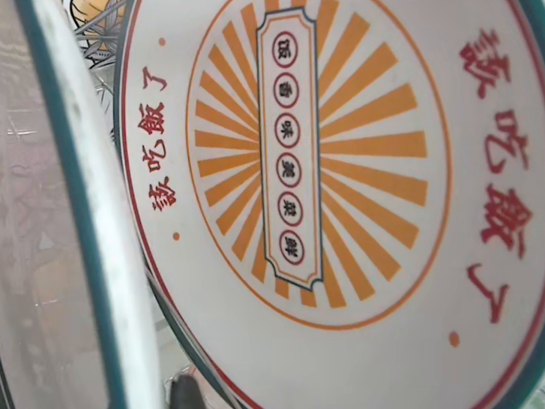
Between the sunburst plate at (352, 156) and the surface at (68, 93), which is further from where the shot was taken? The sunburst plate at (352, 156), I'd say.
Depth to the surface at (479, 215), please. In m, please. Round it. It's 0.15 m away.
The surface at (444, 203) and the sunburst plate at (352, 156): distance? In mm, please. They're about 32 mm apart.
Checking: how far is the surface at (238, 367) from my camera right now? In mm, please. Maybe 223 mm.
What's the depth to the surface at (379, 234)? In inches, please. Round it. Estimated at 7 in.
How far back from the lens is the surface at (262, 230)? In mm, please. Roughly 216 mm from the viewpoint.
